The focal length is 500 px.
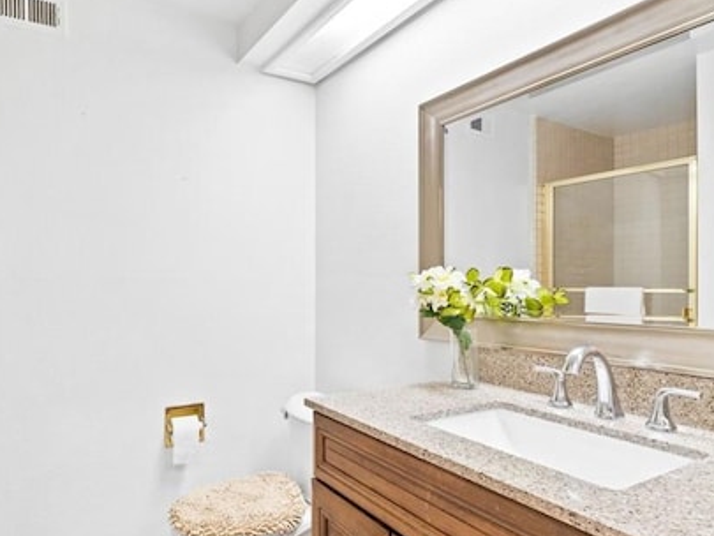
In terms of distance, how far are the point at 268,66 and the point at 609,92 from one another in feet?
4.46

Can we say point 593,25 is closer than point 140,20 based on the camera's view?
Yes

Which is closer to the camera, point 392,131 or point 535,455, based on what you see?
point 535,455

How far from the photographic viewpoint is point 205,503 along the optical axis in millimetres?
1552

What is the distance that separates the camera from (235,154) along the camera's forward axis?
2.12 metres

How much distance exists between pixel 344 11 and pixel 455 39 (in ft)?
1.33

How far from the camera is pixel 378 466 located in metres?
1.09

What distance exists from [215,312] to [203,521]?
0.84m

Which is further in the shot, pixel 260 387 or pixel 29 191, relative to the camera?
pixel 260 387

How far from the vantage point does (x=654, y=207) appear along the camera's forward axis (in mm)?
1231

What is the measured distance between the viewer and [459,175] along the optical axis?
1.70 m

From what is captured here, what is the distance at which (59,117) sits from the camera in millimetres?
1723

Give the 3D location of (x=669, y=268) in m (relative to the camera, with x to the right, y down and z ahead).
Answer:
(0.68, 0.00, 1.20)

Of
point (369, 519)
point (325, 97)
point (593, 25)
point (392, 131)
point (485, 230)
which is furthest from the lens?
point (325, 97)

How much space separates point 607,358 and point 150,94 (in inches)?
70.7

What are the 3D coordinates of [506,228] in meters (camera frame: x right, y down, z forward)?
(0.44, -0.12, 1.56)

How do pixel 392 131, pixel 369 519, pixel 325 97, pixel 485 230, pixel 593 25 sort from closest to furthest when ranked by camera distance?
pixel 369 519 < pixel 593 25 < pixel 485 230 < pixel 392 131 < pixel 325 97

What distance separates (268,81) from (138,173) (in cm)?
73

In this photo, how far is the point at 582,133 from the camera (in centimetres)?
139

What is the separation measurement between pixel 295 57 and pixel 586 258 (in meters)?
1.39

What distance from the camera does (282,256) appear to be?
2243 millimetres

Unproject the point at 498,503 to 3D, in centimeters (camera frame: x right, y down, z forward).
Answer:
(22, 38, 82)

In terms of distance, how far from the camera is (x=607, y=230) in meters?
1.34
